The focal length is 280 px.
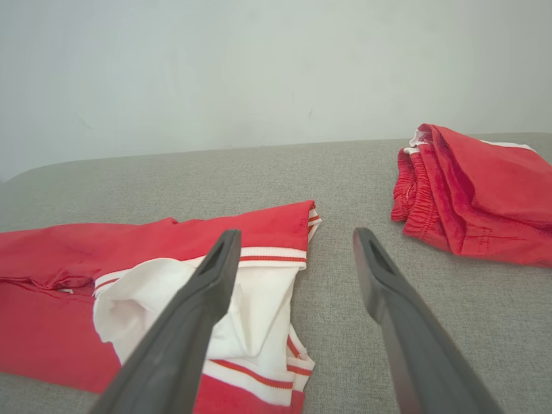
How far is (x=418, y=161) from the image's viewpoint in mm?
252

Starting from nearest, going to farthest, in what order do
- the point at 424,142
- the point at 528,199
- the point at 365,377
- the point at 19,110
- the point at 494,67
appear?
the point at 365,377, the point at 528,199, the point at 424,142, the point at 494,67, the point at 19,110

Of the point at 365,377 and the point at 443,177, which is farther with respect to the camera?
the point at 443,177

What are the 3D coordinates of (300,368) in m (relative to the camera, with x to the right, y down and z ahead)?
(0.015, 0.098, 0.169)

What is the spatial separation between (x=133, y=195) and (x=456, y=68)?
0.555 meters

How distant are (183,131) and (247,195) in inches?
16.17

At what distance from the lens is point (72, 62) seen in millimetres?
628

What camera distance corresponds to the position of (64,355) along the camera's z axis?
212mm

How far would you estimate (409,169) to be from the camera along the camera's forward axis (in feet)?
0.871

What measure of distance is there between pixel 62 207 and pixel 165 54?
1.145 feet

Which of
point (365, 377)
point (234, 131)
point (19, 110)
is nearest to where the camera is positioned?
point (365, 377)

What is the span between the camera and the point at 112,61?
603 mm

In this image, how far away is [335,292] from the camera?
0.213 metres

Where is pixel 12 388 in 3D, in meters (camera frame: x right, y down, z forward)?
(-0.198, 0.136, 0.218)

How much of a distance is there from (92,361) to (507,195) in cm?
33.3

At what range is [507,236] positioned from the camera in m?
0.194

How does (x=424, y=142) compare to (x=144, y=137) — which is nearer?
(x=424, y=142)

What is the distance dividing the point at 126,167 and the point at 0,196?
24.3cm

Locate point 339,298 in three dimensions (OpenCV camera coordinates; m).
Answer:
(0.048, 0.069, 0.209)

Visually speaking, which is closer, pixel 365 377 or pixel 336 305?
pixel 365 377

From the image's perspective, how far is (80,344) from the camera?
215 mm

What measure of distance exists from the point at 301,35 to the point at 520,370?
1.757 ft

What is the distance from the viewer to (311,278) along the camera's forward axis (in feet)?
0.742
